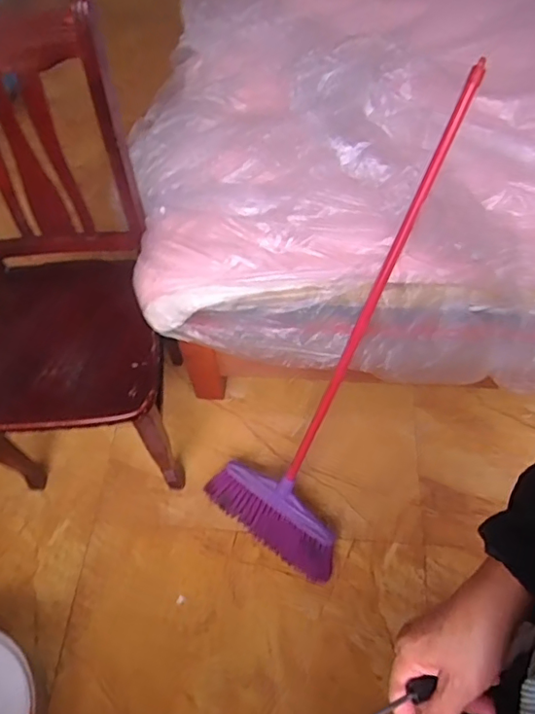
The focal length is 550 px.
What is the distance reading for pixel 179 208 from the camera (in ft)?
3.370

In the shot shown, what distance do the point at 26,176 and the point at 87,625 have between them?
91.8cm

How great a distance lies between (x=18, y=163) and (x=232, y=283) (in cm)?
45.3

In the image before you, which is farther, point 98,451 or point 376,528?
point 98,451

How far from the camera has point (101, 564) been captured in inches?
48.15

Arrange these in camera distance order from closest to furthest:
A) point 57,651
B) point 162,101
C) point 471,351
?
point 471,351, point 57,651, point 162,101

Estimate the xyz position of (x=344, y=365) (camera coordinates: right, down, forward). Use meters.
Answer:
(0.149, 0.016, 1.051)

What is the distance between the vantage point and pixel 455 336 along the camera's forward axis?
1012 mm

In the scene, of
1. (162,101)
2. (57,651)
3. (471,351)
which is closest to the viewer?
(471,351)

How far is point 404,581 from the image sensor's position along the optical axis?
120.7 centimetres

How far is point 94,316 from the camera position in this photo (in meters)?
1.103

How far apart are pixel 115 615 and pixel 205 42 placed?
1301 millimetres

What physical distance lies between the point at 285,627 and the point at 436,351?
2.161ft

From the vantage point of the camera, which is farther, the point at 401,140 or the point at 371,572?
the point at 371,572

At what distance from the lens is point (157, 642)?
1.138 m

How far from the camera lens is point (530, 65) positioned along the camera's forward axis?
1.109 meters

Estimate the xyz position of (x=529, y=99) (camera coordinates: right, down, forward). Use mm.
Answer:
(488, -479, 1019)

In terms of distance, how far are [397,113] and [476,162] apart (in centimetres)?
17.6

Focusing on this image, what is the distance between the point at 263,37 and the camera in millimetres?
1235

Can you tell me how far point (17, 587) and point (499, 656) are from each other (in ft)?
3.751

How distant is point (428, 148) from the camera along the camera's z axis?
100.8 centimetres

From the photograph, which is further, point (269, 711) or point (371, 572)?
point (371, 572)

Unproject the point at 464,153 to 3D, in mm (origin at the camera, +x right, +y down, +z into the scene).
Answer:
(365, -377, 1013)
